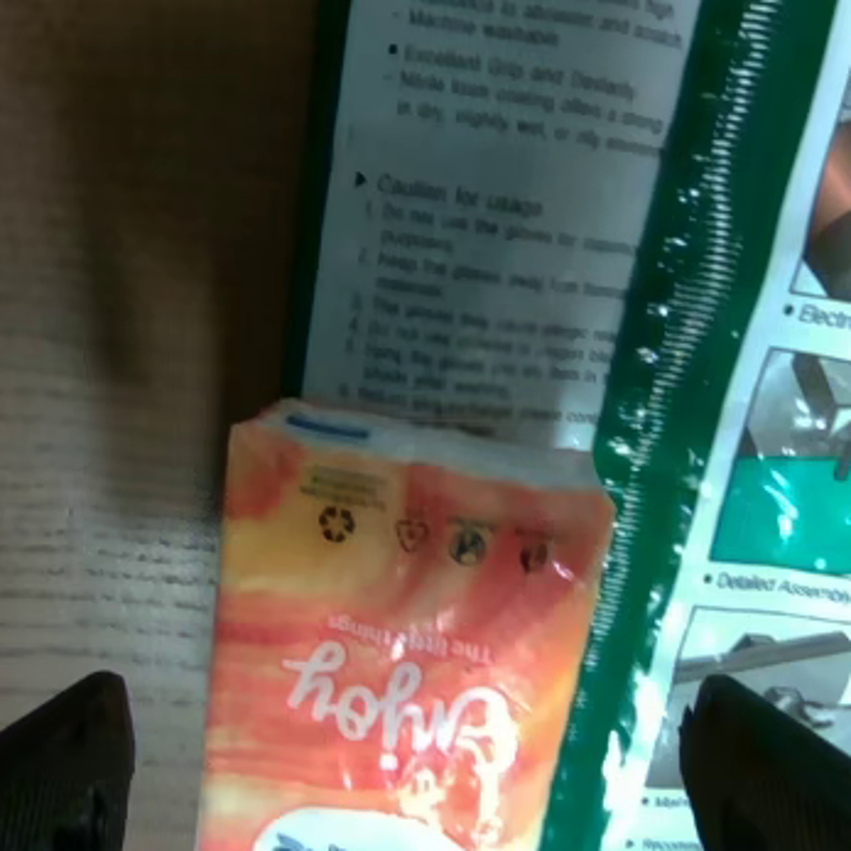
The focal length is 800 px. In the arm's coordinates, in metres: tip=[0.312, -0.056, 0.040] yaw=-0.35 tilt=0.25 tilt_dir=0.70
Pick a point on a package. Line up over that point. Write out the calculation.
Package: at (415, 538)
Where the gripper would land: (384, 676)
Gap right in the image ≈ 0.004 m
Gap up in the image ≈ 0.019 m
Image right, in the arm's axes = (cos(yaw), sin(yaw)) = (cos(-0.35), sin(-0.35)) = (0.939, -0.343)
Image up, in the arm's axes = (-sin(yaw), cos(yaw)) = (0.343, 0.939)
Move = gap right · image right + gap up · image up = 0.004 · (0.939, -0.343) + 0.019 · (0.343, 0.939) = (0.010, 0.016) m
New position = tip + move = (0.312, -0.056) + (0.010, 0.016) = (0.322, -0.040) m
Length of the move = √(0.010² + 0.016²) = 0.019 m
Lined up to begin with (within 0.02 m)? 0.019 < 0.02, so yes
